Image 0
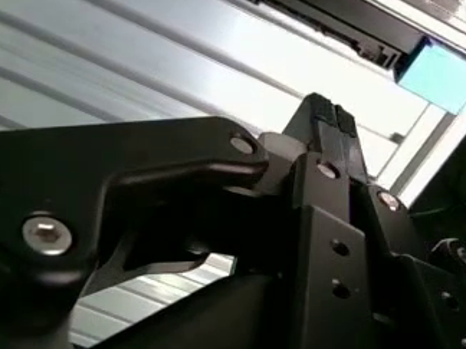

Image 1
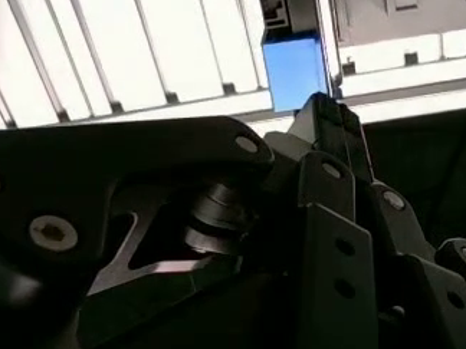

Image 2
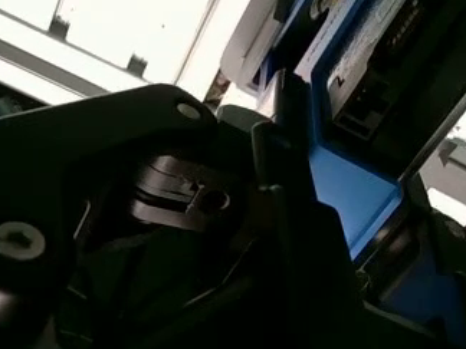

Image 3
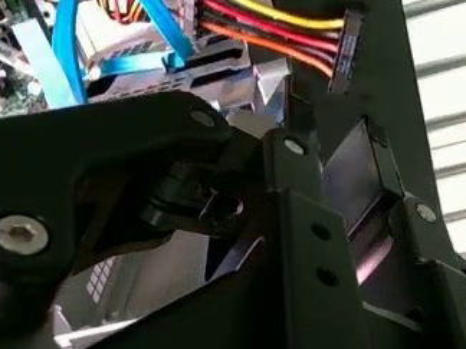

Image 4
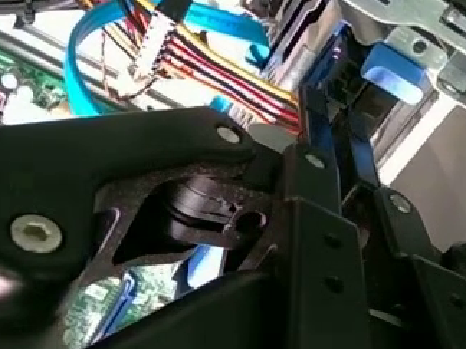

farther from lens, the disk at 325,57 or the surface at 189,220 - the disk at 325,57
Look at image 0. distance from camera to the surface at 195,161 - 10 centimeters
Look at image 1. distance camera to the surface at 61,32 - 37 centimeters
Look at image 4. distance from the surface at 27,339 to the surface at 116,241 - 3 centimeters
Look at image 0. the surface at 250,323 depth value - 8 centimeters
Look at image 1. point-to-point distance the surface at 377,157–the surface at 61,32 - 105 centimeters
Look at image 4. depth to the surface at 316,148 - 12 centimeters
